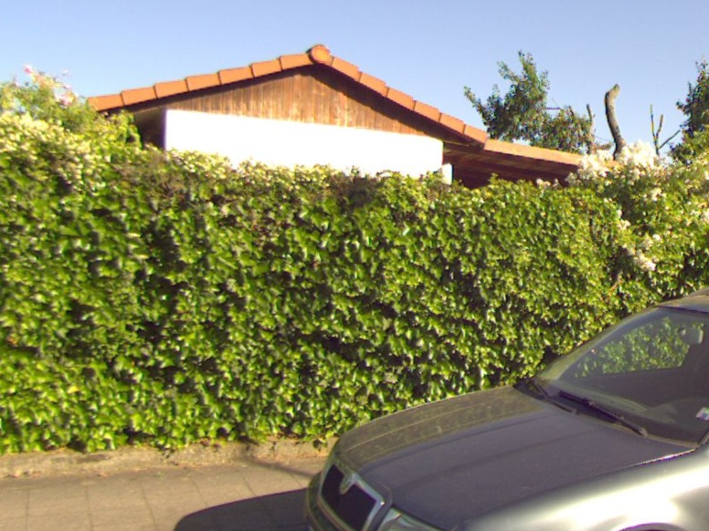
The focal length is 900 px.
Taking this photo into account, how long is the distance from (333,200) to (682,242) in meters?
3.05

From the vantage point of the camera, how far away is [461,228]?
21.8 ft

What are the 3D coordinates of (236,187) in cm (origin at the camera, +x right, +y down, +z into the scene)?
(-77, -51, 639)

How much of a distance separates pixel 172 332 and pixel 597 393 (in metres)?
3.36

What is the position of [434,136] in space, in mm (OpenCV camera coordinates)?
(1012, -1539, 11217)

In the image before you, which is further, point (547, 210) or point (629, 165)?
point (629, 165)

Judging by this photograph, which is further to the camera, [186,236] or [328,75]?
[328,75]

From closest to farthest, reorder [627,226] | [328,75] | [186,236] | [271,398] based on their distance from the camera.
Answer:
[186,236] < [271,398] < [627,226] < [328,75]

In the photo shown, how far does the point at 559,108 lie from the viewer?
17514 mm

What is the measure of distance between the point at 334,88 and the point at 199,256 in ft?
17.0

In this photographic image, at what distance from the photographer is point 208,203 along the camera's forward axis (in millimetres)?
6267

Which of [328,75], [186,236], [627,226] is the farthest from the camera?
[328,75]

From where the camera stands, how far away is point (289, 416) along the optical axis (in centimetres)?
658

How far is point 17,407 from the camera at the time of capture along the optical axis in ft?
20.0

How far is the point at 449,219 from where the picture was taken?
6.63 m

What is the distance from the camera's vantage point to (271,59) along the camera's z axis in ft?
34.7

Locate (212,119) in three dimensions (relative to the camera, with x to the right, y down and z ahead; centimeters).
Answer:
(-151, -155, 1047)

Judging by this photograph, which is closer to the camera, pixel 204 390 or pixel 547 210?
pixel 204 390

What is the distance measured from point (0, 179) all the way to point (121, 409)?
1562 mm

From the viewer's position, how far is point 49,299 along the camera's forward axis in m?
6.07

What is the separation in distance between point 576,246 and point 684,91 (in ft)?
27.4

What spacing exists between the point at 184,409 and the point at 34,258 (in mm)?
1320

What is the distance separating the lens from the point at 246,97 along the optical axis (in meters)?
10.6
